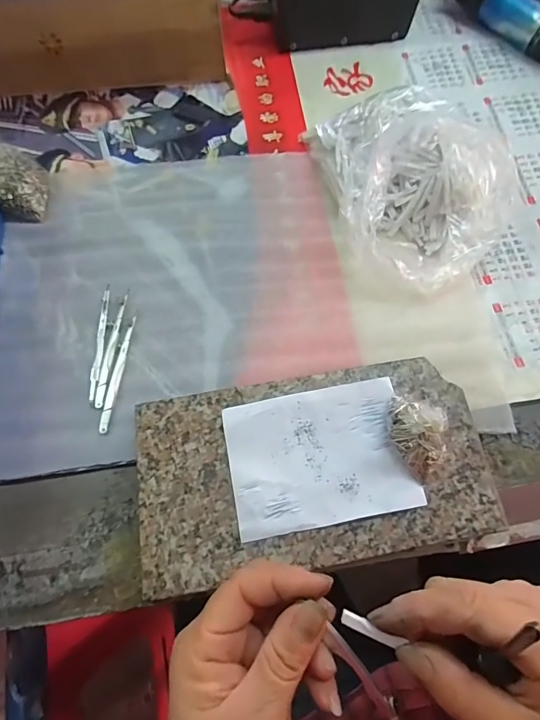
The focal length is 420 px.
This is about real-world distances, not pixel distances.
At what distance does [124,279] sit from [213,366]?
120 mm

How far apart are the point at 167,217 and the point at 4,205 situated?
151 mm

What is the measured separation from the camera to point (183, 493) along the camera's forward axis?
290 mm

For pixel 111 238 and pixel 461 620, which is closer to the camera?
pixel 461 620

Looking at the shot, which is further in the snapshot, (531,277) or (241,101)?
(241,101)

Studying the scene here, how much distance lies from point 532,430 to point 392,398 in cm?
12.5

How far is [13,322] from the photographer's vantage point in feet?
1.239

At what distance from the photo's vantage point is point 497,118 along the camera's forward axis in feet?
1.480

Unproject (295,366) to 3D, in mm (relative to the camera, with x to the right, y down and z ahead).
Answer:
(21, 6, 338)

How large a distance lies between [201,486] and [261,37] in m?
0.520

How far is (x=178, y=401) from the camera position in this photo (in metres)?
0.315

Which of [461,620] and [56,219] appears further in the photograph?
[56,219]

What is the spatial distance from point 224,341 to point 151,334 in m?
0.065

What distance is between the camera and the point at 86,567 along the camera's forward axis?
30.4cm

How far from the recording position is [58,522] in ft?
1.034

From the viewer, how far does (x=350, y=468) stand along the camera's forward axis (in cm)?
28.9

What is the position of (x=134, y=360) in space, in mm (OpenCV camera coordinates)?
(-115, 1, 358)

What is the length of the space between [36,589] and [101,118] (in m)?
0.457

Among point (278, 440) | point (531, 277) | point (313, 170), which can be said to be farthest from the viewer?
point (313, 170)

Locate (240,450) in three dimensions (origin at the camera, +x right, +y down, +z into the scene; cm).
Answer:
(-2.1, 6.5, 29.8)

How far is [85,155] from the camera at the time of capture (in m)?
0.447

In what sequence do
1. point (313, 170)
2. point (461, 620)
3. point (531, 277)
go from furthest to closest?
point (313, 170)
point (531, 277)
point (461, 620)

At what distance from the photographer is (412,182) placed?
0.388 metres
